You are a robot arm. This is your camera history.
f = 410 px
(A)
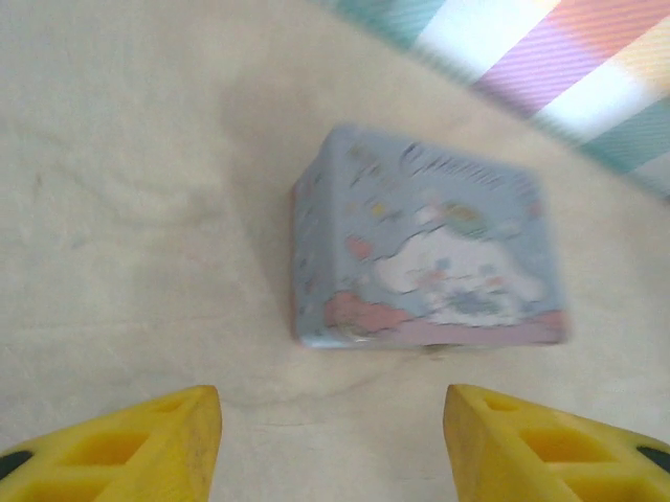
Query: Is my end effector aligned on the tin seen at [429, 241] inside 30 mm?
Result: No
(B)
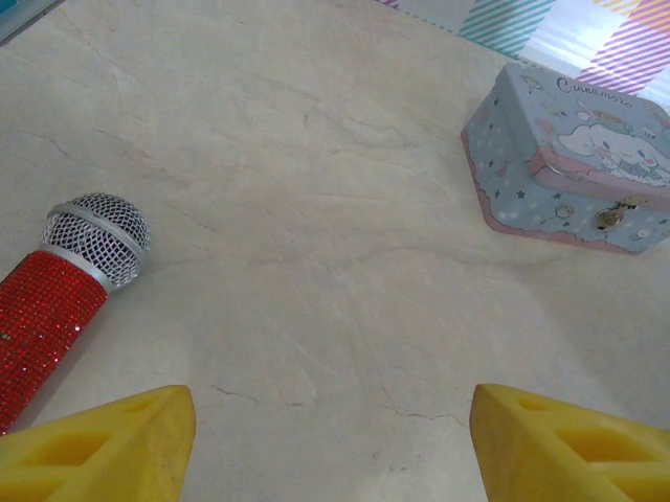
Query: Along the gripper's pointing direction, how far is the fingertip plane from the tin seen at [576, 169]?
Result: 214 mm
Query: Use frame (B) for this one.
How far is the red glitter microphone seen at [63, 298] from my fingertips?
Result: 152 mm
